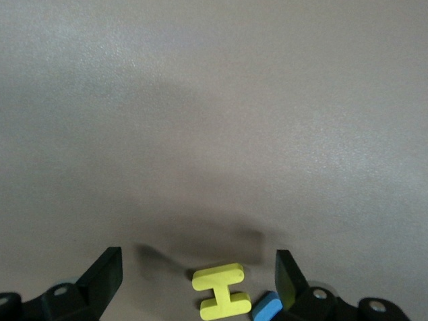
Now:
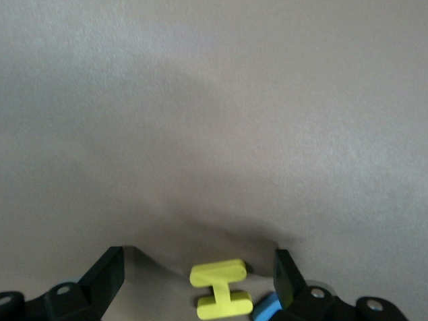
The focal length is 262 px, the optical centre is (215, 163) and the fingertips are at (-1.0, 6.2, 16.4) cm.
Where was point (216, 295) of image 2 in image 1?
[217, 297]
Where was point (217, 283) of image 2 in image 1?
[217, 286]
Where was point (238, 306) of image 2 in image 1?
[237, 306]
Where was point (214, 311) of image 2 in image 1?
[216, 312]
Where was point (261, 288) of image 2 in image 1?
[259, 287]
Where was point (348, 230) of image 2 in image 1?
[336, 231]
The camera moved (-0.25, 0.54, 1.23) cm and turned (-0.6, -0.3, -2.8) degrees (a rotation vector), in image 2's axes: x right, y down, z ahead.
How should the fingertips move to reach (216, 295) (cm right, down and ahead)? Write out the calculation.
Match in image 1: (217, 297)
Lens distortion: small
Corrected for the turn = (217, 297) rotated by (0.6, 0.3, 2.8) degrees = (212, 294)
Parallax in x = 212 - 216 = -4 px, too small to triangulate
Estimated depth ≈ 14.4 cm
Right of the camera = (x - centre x) * depth / focal length = (216 - 215) * 14.4 / 262 = 0.1 cm
Down from the camera = (y - centre y) * depth / focal length = (295 - 163) * 14.4 / 262 = 7.3 cm
Offset = (right, down, depth) - fingertips = (0.1, 7.3, 14.4) - (-1.0, 6.2, 16.4) = (1.1, 1.1, -2.0) cm
Between the fingers? yes
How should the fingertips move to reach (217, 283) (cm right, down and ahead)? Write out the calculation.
Match in image 1: (217, 286)
Lens distortion: small
Corrected for the turn = (217, 286) rotated by (0.6, 0.3, 2.8) degrees = (212, 283)
Parallax in x = 212 - 217 = -5 px, too small to triangulate
Estimated depth ≈ 14.4 cm
Right of the camera = (x - centre x) * depth / focal length = (217 - 215) * 14.4 / 262 = 0.1 cm
Down from the camera = (y - centre y) * depth / focal length = (283 - 163) * 14.4 / 262 = 6.6 cm
Offset = (right, down, depth) - fingertips = (0.1, 6.6, 14.4) - (-1.0, 6.2, 16.4) = (1.1, 0.4, -2.0) cm
Between the fingers? yes
